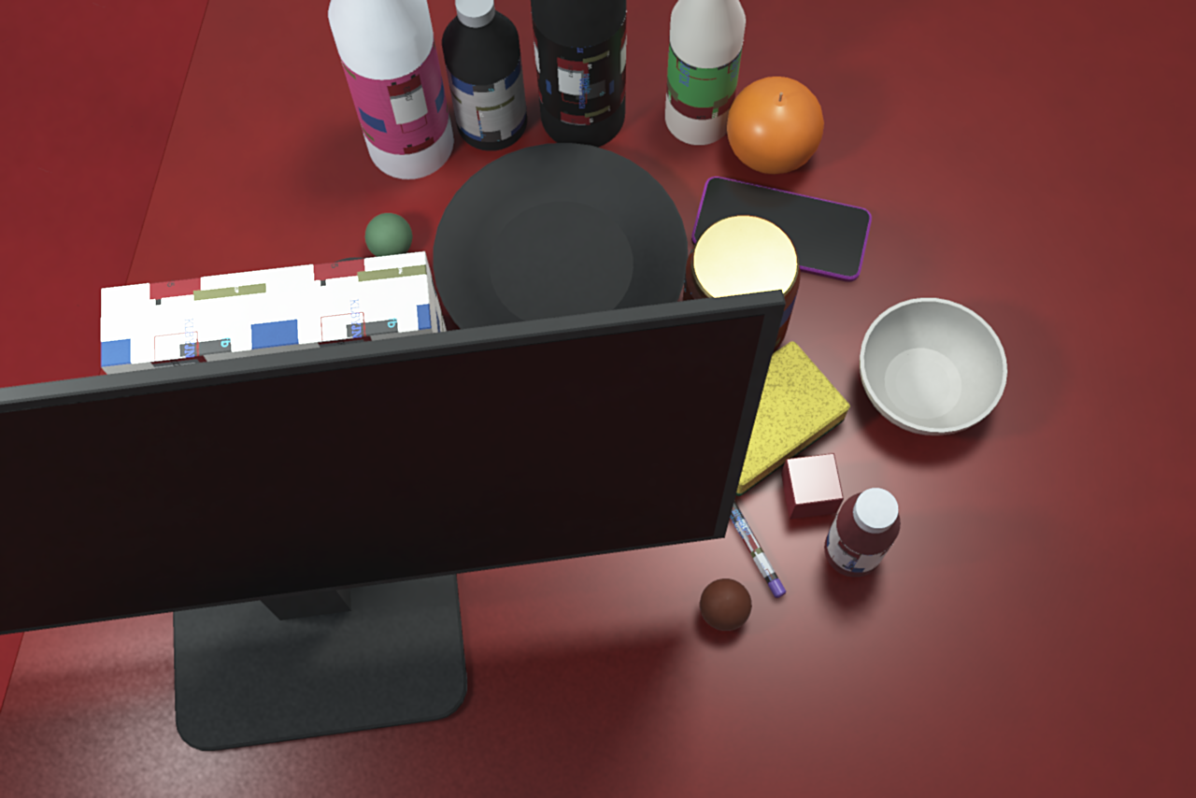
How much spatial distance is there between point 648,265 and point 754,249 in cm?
13.3

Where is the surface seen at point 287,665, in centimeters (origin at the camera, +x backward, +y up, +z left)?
(-106.4, -20.3, 23.6)

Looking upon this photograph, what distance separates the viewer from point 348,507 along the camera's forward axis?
0.82 meters

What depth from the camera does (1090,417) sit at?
3.746 feet

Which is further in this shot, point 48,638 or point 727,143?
point 727,143

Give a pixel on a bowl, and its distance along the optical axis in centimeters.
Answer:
(932, 366), 115.5 centimeters

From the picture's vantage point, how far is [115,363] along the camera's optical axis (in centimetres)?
86.0

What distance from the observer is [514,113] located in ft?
3.95

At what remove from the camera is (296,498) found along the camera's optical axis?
0.79 m

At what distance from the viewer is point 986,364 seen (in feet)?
3.72

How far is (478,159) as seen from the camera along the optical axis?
123.9cm

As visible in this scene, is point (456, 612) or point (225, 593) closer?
point (225, 593)

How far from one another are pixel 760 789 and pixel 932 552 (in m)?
0.23

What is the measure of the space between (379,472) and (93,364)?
1.41 meters

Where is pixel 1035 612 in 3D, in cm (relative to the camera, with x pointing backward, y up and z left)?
(-108.2, -16.5, -33.8)

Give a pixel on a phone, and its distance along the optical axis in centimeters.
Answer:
(804, 218), 120.4 centimeters

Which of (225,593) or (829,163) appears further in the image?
(829,163)

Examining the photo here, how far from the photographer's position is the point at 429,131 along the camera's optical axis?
117.8 centimetres

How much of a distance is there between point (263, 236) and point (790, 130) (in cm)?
46.1
